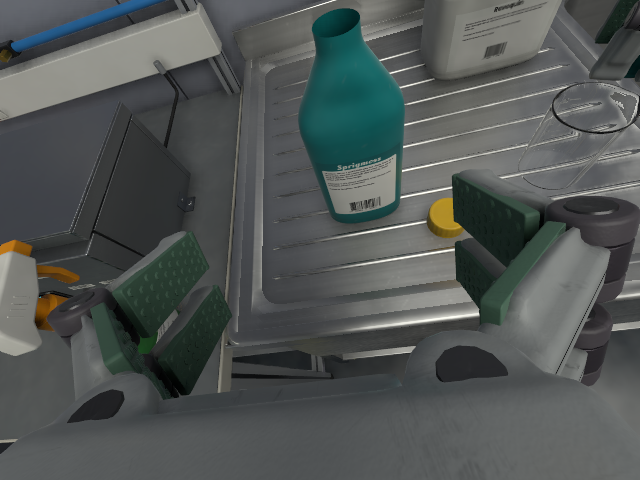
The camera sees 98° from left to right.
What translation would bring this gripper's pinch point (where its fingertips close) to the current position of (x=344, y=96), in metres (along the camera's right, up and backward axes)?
(0.017, 0.120, -0.093)

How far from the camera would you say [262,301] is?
36.8 centimetres

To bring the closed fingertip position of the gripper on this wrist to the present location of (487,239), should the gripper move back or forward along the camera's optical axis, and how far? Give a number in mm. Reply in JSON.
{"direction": "back", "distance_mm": 39}

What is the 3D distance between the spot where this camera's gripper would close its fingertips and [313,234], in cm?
27.0

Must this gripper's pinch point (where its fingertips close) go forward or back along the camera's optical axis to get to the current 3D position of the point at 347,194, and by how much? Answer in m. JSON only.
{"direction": "forward", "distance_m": 0.194}

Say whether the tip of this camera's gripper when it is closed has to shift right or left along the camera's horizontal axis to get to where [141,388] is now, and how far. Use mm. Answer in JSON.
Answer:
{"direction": "left", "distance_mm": 33}

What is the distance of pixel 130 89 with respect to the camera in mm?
680

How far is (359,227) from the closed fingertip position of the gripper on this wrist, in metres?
0.264

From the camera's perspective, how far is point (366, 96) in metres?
0.224

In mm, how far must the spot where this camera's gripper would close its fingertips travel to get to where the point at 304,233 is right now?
275

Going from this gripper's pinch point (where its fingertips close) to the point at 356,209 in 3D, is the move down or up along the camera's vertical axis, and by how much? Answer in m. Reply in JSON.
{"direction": "up", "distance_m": 0.045}

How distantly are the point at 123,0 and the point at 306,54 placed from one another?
0.354 metres

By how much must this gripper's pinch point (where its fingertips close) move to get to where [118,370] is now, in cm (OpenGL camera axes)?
(-4.5, -2.0, 7.1)

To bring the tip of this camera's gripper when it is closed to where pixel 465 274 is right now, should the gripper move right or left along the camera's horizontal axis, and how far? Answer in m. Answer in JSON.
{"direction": "right", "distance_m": 0.058}

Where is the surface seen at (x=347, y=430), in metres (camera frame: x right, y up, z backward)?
(0.003, -0.021, -0.031)

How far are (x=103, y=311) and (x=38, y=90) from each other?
850mm

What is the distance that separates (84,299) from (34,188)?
0.428 metres

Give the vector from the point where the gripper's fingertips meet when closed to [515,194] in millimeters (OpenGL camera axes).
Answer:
(52, 20, 50)

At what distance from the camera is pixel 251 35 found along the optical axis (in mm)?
583

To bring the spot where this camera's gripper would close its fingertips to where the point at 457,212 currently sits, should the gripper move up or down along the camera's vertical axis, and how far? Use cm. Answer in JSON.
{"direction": "up", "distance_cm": 1.8}
